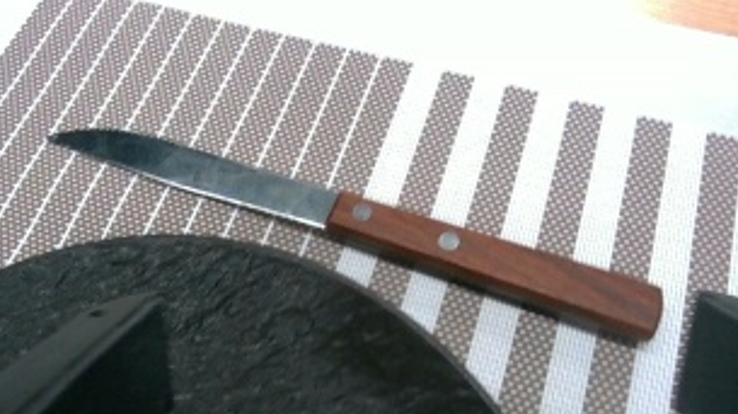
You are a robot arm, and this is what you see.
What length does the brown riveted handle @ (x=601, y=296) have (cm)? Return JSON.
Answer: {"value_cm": 9.6}
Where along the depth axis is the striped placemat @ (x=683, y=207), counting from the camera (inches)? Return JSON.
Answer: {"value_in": 6.5}
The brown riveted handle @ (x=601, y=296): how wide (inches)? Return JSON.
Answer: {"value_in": 0.5}
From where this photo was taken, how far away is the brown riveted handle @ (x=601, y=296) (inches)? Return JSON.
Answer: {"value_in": 5.7}
